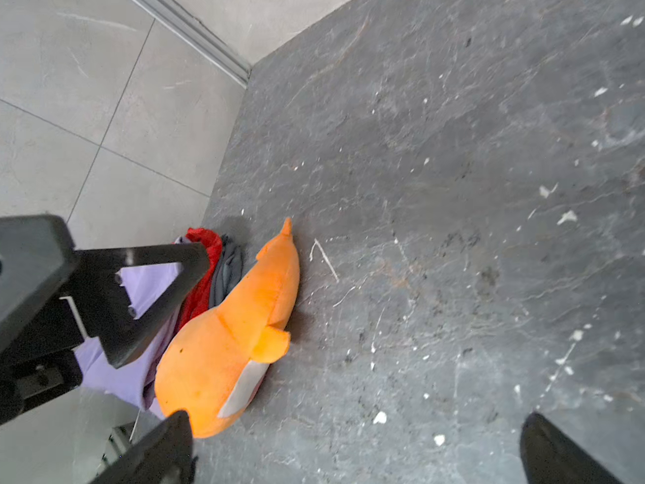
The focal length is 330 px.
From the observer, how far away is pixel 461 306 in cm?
24.1

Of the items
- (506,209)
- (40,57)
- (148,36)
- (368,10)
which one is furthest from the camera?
(148,36)

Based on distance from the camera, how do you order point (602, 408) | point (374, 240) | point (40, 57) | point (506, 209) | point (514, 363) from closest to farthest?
point (602, 408), point (514, 363), point (506, 209), point (374, 240), point (40, 57)

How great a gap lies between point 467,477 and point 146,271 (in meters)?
0.23

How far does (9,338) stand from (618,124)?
31.1 centimetres

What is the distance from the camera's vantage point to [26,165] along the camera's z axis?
1.863ft

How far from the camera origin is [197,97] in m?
0.73

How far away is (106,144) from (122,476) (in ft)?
2.25

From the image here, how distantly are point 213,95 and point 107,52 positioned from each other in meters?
0.19

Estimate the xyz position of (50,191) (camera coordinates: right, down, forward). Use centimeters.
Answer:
(-43.2, -7.7, 58.6)

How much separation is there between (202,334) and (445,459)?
0.797ft

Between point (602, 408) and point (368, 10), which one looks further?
point (368, 10)

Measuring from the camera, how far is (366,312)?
0.30 metres

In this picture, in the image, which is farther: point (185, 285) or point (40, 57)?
point (40, 57)

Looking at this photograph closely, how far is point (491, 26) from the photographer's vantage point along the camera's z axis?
29.8 centimetres

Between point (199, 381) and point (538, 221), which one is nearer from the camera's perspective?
point (538, 221)

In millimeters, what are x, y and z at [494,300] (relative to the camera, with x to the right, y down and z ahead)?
(123, 39, 225)

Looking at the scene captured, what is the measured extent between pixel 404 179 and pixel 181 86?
0.58 metres

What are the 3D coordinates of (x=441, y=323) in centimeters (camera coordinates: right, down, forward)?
(9.3, 6.0, 24.9)

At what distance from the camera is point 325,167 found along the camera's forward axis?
422mm

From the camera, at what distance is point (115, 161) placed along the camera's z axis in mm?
640

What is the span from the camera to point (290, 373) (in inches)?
14.02

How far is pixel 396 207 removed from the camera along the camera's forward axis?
317 mm
